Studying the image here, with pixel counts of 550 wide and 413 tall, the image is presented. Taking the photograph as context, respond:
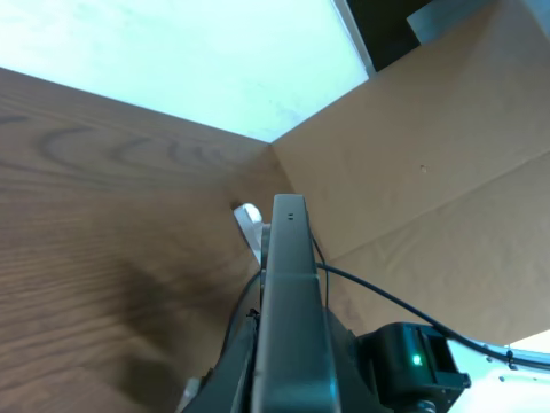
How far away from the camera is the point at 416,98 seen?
39.73 inches

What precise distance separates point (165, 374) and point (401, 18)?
0.964m

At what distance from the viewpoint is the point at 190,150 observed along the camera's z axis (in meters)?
0.736

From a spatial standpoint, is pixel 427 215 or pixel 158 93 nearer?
pixel 158 93

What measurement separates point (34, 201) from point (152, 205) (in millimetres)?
172

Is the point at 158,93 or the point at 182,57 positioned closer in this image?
the point at 182,57

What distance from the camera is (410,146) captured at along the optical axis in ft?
3.343

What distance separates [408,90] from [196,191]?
68.2 centimetres

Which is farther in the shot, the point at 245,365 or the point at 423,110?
the point at 423,110

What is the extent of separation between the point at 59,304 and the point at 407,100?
956 millimetres

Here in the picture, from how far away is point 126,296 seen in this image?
43.2 centimetres

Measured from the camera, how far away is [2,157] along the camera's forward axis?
388 millimetres

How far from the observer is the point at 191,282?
542 millimetres

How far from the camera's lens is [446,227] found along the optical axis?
3.235 ft

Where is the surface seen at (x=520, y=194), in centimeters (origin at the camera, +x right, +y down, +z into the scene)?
(62.8, -3.1, 91.1)

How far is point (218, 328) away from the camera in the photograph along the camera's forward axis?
21.32 inches

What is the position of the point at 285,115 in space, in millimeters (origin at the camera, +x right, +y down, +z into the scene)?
(31, -254, 1037)

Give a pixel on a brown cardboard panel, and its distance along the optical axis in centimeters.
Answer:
[465, 172], 96.3 centimeters
